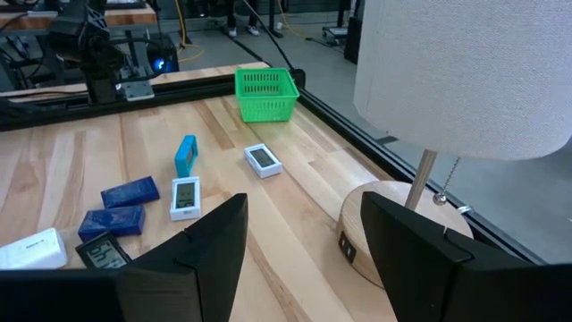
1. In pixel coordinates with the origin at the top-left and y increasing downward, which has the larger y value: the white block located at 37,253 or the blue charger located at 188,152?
The white block
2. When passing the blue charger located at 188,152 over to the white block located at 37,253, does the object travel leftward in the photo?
Yes
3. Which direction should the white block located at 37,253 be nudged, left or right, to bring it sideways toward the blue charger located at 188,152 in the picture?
Right
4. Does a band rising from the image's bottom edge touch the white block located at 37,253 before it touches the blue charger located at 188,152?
Yes
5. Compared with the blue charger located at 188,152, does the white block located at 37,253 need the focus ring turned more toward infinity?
No
